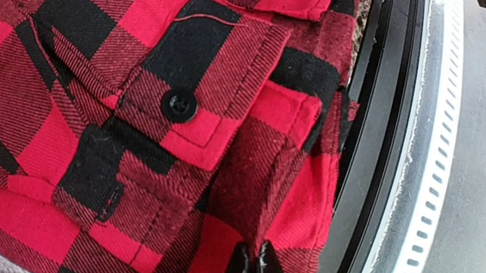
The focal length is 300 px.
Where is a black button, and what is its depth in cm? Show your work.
Location: (179, 103)
Edge pixels: (161, 105), (197, 105)
Apparent size = 197 - 161 = 36 px
Actual size ≈ 1.1 cm
Depth = focal length × actual size / apparent size = 300 × 1.1 / 36 = 9.2 cm
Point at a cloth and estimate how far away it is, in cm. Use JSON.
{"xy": [165, 28], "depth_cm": 10.3}
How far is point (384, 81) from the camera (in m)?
0.18
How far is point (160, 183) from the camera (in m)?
0.09
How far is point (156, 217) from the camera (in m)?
0.08
